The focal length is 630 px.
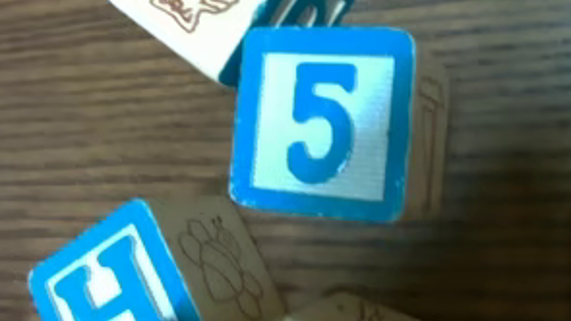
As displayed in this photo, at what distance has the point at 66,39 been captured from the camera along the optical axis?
160 mm

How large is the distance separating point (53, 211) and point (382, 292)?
0.084 meters

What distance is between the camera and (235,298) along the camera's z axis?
0.118 m

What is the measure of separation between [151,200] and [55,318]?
0.092 feet

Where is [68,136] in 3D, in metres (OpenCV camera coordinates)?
(-0.052, -0.006, 0.158)

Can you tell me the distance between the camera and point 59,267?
119 mm

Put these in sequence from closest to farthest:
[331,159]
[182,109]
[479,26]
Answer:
[331,159]
[479,26]
[182,109]

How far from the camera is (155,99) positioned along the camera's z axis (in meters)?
0.148

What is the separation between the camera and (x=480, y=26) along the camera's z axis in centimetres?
11.9

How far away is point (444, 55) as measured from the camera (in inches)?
4.80

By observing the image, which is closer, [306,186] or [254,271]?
[306,186]

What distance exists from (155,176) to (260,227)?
0.028 m

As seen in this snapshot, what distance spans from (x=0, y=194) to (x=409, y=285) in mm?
107

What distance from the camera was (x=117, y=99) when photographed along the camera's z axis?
0.153 metres

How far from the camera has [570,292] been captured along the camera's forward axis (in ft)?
0.363

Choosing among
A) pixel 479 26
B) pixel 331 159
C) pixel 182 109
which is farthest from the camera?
pixel 182 109

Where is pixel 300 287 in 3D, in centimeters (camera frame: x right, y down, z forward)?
(0.4, 2.6, 13.2)

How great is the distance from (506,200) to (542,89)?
2.2 cm

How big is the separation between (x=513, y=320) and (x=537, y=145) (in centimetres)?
3.3

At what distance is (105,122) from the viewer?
15.4 cm

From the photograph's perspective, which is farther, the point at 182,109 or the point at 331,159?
the point at 182,109

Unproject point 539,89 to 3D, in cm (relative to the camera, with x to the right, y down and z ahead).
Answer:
(4.8, -1.3, 11.4)
